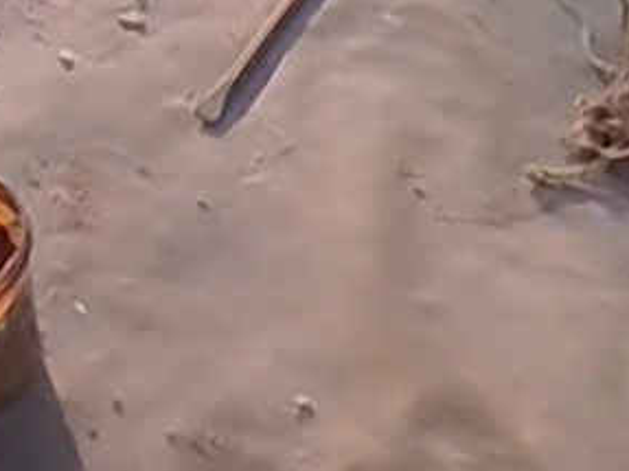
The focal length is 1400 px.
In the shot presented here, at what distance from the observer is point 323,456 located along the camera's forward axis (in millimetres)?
901

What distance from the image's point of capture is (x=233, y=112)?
3.565 ft

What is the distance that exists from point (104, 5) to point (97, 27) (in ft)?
0.087

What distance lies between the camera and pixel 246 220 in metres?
1.025

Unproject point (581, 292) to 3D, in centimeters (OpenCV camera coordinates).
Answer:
(18.6, 4.0, 97.9)

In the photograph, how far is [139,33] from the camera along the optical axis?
1148 millimetres

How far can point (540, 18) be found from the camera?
1151 millimetres

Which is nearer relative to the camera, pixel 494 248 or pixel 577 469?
pixel 577 469

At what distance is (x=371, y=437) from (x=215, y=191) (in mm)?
239

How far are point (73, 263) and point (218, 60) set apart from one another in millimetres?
218

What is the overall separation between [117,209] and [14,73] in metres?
0.174

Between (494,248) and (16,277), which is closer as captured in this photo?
(16,277)

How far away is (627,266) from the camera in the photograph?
0.997 meters

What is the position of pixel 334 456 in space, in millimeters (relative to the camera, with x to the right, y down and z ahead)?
(13, 141, 900)

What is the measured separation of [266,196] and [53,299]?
173mm

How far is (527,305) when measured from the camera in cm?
97.0

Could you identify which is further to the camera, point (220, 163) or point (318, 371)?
point (220, 163)

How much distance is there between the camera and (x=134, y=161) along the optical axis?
1.062m

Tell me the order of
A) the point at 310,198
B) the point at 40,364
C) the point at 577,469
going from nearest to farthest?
1. the point at 577,469
2. the point at 40,364
3. the point at 310,198

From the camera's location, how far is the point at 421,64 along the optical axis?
1.119 metres

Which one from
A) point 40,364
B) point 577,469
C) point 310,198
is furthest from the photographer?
point 310,198

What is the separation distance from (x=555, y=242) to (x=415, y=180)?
11.3 centimetres

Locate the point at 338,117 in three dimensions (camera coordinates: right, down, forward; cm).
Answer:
(1.9, -9.2, 108.0)
